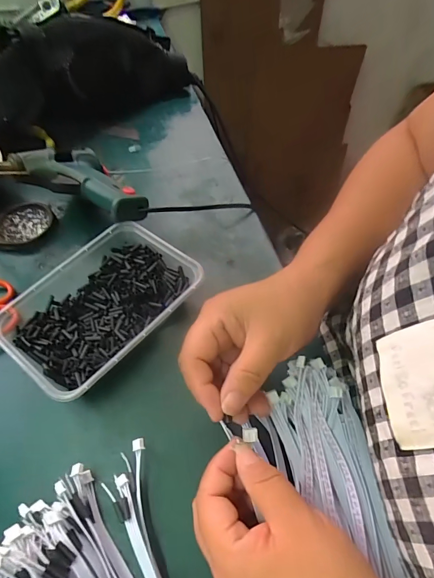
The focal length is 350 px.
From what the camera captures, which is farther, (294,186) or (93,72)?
(294,186)

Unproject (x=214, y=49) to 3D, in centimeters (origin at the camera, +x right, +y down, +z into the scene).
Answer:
(-1.3, -48.2, 84.2)

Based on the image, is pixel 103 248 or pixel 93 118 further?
pixel 93 118

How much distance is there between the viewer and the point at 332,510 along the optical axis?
20.8cm

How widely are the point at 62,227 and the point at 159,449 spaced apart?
0.939 feet

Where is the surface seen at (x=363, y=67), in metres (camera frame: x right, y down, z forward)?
(0.304, -0.452, 0.871)

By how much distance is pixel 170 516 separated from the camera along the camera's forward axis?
22.1 centimetres

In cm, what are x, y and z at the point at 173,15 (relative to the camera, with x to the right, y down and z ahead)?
(-8.0, -44.7, 68.6)

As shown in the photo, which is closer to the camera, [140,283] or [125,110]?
[140,283]

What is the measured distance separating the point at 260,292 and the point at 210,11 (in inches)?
28.07

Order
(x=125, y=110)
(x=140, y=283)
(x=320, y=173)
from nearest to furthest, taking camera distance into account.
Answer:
(x=140, y=283)
(x=125, y=110)
(x=320, y=173)

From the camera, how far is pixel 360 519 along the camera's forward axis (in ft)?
0.684

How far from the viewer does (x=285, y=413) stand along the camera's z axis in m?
0.238

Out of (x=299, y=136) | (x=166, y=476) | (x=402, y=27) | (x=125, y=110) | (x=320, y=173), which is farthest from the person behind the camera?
(x=320, y=173)

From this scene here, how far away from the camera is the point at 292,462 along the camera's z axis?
0.749ft

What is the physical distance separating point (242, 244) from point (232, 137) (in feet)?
1.940

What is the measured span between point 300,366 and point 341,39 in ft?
2.565

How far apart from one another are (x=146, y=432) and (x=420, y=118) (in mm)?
338

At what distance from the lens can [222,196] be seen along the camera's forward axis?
43.8 cm

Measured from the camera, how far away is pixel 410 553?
0.150m

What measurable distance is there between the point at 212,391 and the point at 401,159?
0.810 ft

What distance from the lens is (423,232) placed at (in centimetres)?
20.1

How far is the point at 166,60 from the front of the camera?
52.6 centimetres
